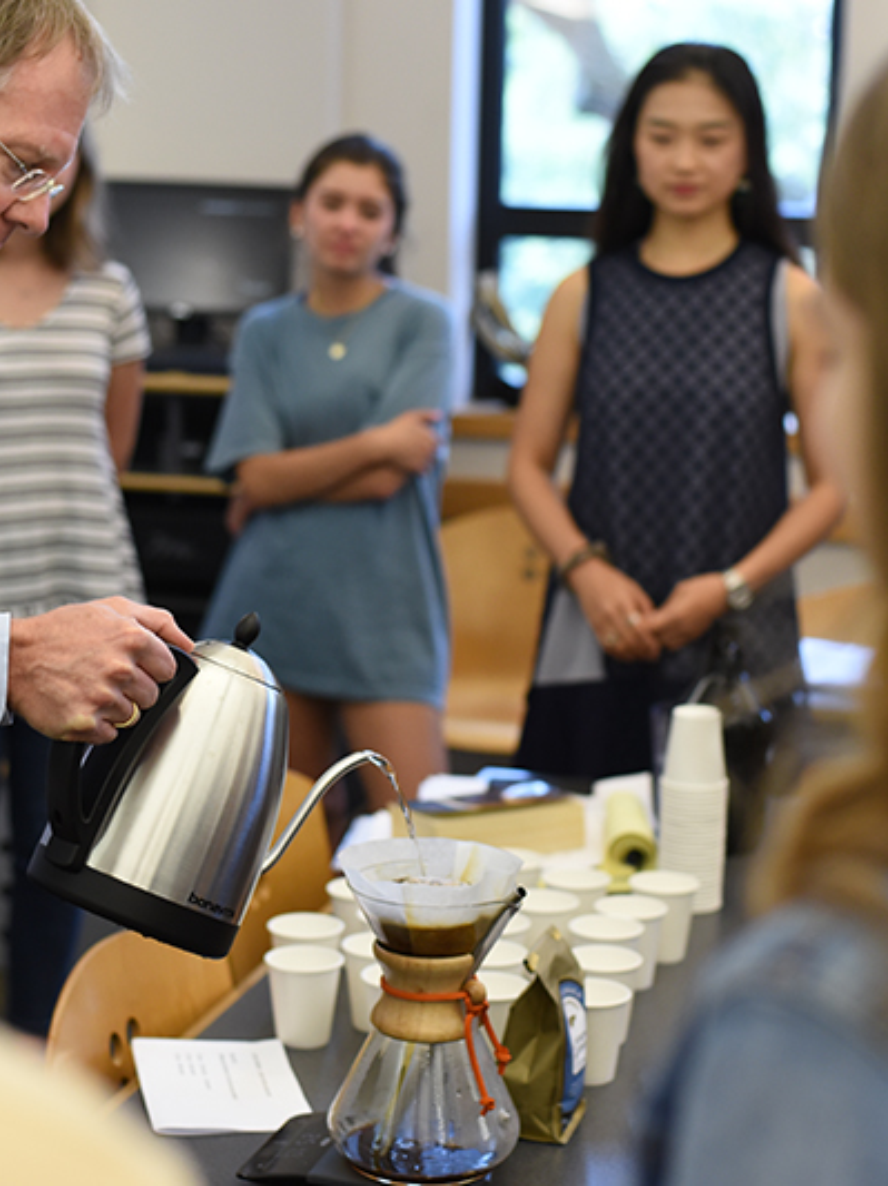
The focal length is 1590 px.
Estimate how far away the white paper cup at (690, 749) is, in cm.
185.9
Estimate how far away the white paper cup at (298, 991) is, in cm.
141.3
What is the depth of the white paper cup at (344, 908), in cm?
161.7
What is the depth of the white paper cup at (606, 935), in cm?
156.4
